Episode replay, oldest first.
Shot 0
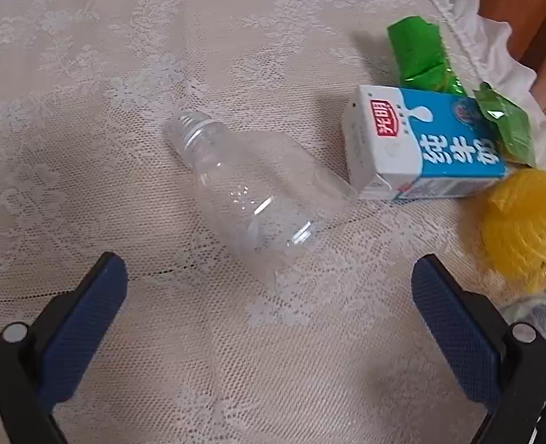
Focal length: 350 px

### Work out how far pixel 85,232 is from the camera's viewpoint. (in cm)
Estimated at 19.3 cm.

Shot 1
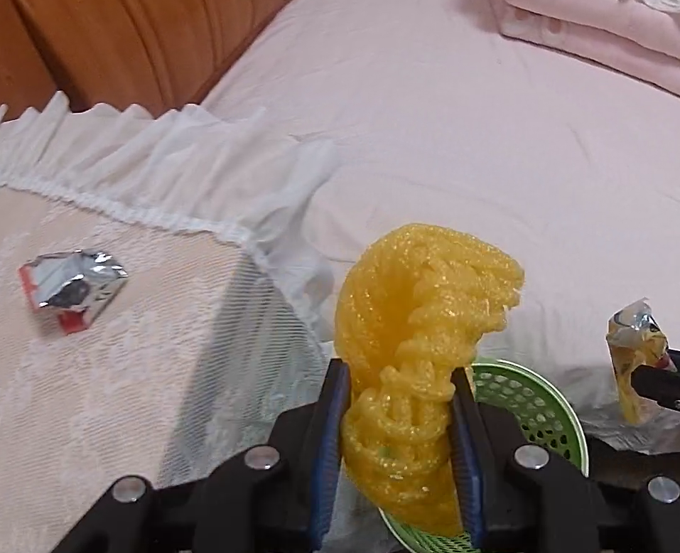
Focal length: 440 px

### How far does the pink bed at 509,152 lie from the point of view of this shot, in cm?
73.5 cm, roughly.

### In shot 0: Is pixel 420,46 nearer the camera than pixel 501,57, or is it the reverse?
Pixel 420,46 is closer.

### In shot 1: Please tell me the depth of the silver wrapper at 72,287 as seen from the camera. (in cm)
The depth is 21.3 cm.

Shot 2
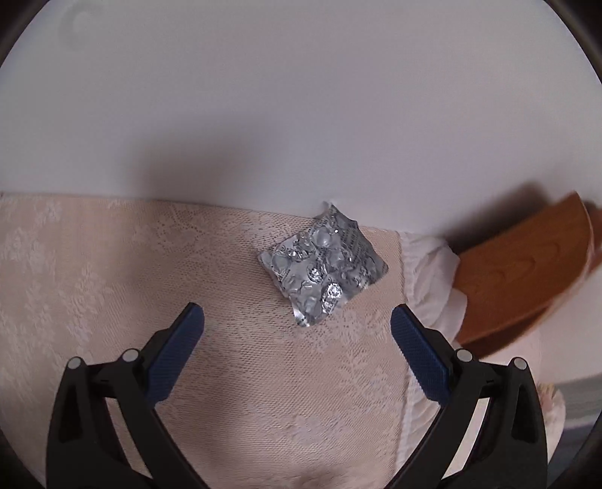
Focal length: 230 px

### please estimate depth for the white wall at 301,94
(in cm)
Roughly 10.8 cm from the viewpoint.

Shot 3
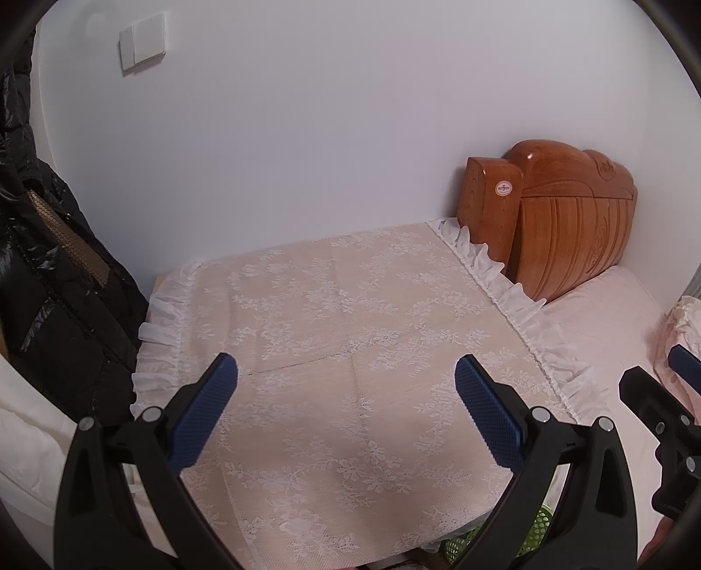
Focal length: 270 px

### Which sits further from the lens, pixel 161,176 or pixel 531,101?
Looks like pixel 531,101.

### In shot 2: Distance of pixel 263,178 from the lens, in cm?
Depth: 17.3 cm.

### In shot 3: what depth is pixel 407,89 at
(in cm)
About 41.9 cm.

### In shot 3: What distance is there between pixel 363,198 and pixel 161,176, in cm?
It comes to 42.8 cm.

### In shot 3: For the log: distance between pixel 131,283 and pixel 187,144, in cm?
Roughly 27.0 cm.

